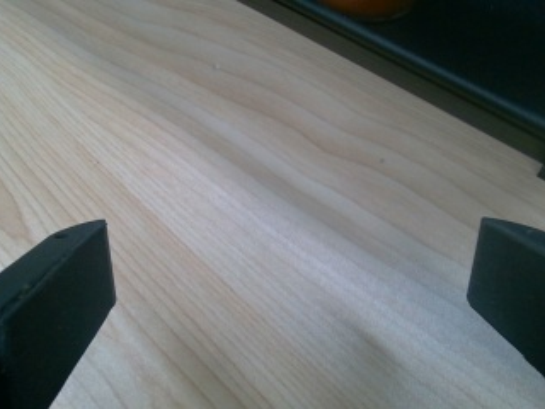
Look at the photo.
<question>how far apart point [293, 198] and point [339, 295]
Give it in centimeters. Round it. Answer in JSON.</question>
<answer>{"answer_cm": 4}</answer>
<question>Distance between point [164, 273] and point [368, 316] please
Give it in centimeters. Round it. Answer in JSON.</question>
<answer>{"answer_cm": 7}</answer>
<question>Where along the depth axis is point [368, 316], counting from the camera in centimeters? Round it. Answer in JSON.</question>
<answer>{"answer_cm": 13}</answer>
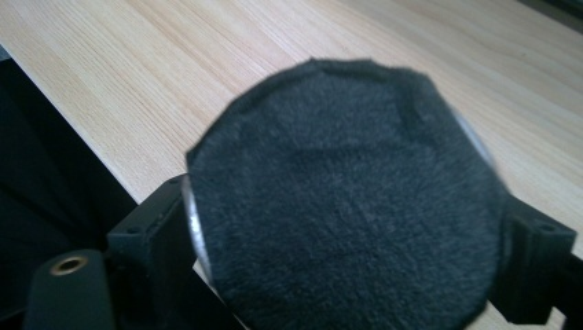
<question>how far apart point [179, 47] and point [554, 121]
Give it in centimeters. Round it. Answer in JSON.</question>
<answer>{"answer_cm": 26}</answer>
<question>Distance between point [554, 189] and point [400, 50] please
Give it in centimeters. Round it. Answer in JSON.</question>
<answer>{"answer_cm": 13}</answer>
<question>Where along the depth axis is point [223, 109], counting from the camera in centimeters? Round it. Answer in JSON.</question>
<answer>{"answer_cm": 20}</answer>
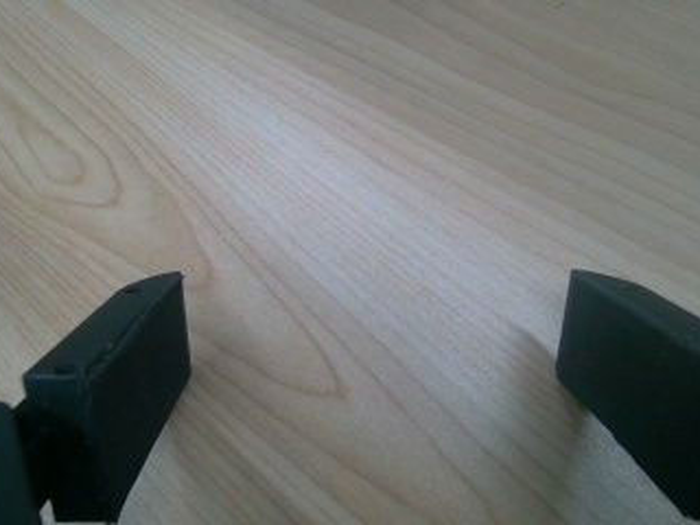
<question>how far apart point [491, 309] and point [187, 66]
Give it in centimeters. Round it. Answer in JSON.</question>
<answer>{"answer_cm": 12}</answer>
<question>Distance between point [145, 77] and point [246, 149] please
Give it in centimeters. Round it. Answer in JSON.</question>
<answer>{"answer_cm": 5}</answer>
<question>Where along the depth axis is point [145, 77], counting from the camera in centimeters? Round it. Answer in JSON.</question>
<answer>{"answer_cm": 15}</answer>
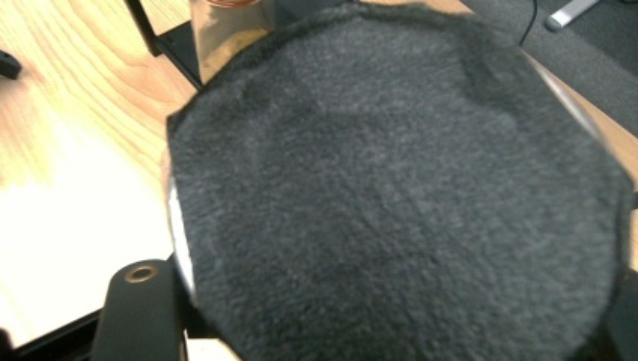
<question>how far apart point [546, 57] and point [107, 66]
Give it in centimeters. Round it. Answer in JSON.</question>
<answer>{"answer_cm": 165}</answer>
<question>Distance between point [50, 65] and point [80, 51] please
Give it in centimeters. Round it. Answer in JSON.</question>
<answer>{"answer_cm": 3}</answer>
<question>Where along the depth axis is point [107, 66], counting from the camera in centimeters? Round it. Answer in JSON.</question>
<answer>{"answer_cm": 31}</answer>
